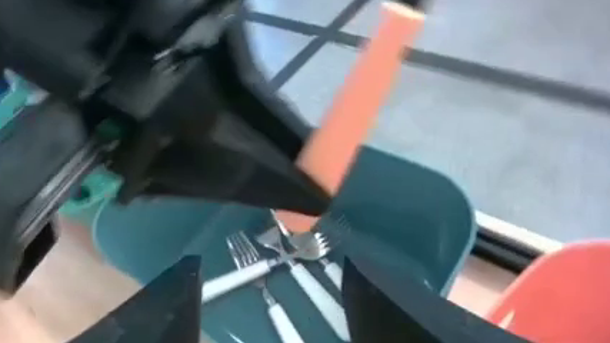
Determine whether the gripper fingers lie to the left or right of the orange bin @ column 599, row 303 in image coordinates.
Left.
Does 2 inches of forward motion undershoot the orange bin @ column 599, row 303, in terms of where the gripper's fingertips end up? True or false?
True.
